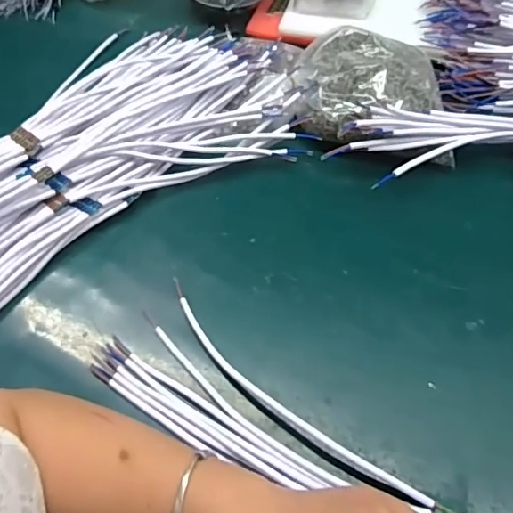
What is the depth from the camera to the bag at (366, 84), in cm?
57.5
